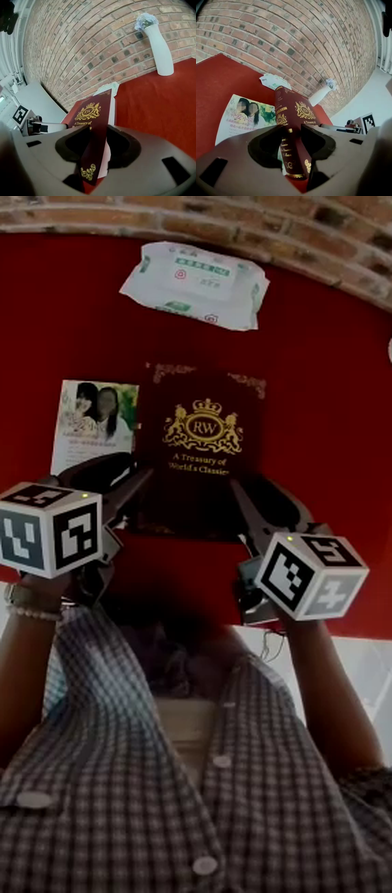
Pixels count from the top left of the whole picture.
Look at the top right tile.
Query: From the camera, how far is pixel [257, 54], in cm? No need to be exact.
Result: Pixel [257, 54] sits about 27 cm away.
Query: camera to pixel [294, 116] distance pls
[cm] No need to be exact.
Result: Approximately 12 cm.
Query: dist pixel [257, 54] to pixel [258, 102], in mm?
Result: My estimate is 321 mm.
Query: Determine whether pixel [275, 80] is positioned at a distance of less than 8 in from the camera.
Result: no
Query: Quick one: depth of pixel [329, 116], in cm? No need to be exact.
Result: It's about 132 cm away.
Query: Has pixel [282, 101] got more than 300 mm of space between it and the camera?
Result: no
